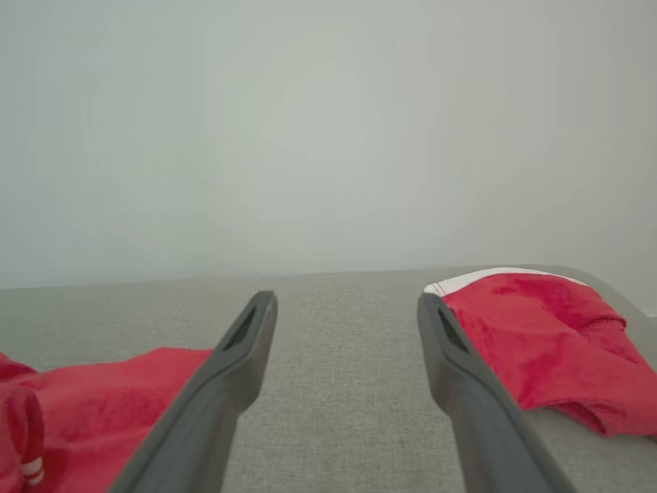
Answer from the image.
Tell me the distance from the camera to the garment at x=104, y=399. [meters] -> Around 0.235 metres.
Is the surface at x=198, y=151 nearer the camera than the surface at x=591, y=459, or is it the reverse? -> The surface at x=591, y=459.
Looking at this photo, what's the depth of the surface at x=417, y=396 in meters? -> Around 0.265 metres.
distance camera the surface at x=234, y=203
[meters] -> Around 0.689 metres.
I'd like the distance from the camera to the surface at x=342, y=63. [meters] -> Around 0.576 metres.
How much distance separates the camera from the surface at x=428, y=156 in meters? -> Around 0.626 metres.
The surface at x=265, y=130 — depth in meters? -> Around 0.627 metres.
